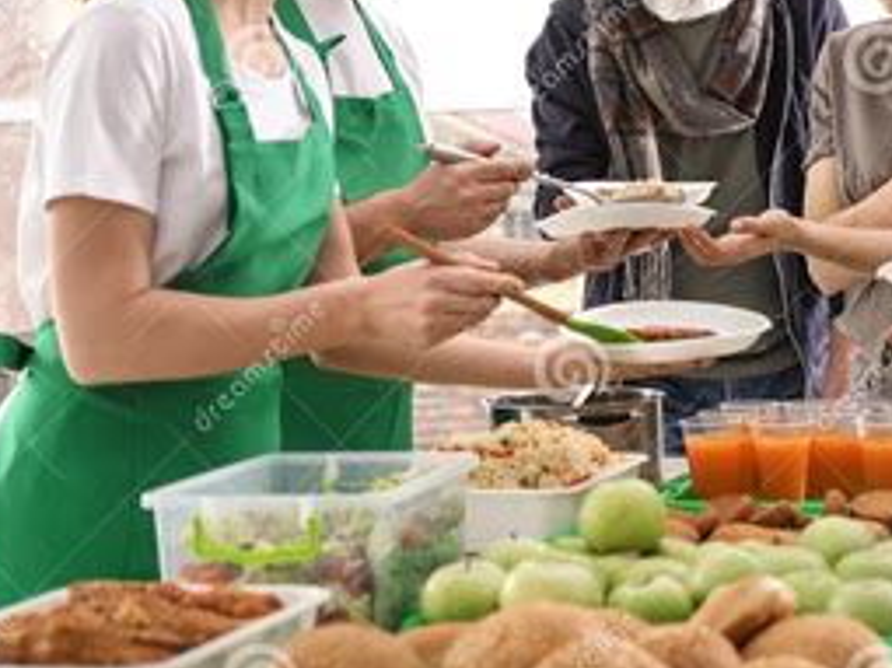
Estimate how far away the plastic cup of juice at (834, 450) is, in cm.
181.7
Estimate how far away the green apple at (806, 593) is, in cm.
128.9
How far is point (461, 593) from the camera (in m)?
1.280
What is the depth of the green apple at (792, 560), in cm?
133.5
